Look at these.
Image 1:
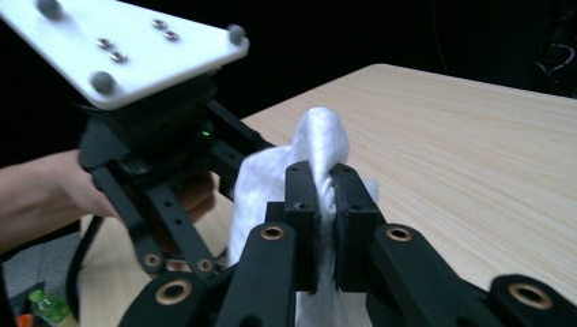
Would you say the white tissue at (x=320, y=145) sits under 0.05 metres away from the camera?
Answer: nope
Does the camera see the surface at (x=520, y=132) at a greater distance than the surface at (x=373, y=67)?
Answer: nope
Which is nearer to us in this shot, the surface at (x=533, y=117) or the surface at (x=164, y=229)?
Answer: surface at (x=164, y=229)
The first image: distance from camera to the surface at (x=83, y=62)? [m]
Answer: 0.100
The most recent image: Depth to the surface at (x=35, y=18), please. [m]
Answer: 0.105
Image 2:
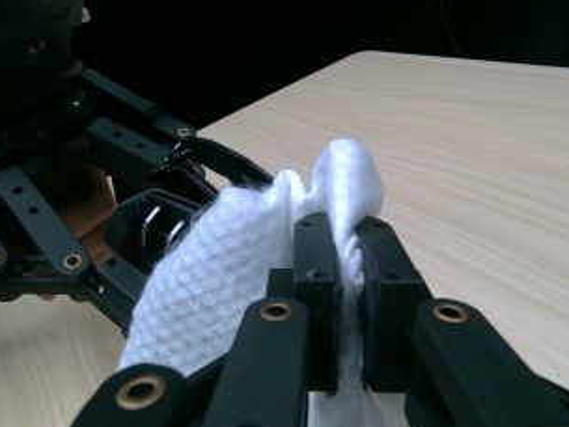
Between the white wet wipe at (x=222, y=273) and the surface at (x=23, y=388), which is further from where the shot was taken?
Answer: surface at (x=23, y=388)
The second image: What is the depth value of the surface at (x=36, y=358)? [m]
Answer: 0.268
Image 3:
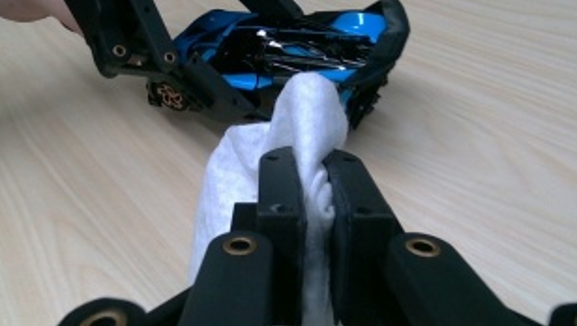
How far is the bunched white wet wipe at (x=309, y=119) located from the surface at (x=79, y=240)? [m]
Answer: 0.158
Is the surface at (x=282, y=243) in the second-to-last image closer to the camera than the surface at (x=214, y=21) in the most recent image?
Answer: yep
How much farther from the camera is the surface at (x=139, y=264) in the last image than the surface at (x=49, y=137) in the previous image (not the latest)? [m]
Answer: 0.037
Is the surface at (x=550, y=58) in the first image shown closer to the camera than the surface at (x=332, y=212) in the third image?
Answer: nope
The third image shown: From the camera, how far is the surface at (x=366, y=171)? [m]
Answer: 0.092
